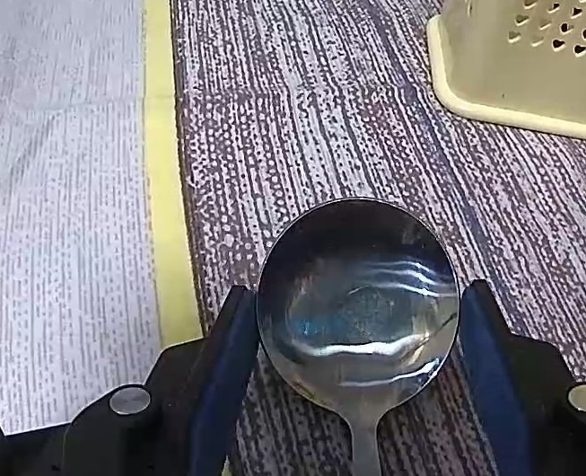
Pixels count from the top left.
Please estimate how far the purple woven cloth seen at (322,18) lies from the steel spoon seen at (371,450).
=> 6.6 inches
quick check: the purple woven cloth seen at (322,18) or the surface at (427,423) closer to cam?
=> The surface at (427,423)
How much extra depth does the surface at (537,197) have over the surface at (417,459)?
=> 1.9 inches
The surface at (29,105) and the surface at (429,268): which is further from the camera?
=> The surface at (29,105)
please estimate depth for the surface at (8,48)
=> 7.3 inches
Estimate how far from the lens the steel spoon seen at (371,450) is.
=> 4.6 inches
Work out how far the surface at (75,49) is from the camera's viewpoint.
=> 7.4 inches
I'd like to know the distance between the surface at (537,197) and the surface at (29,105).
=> 7.0 inches
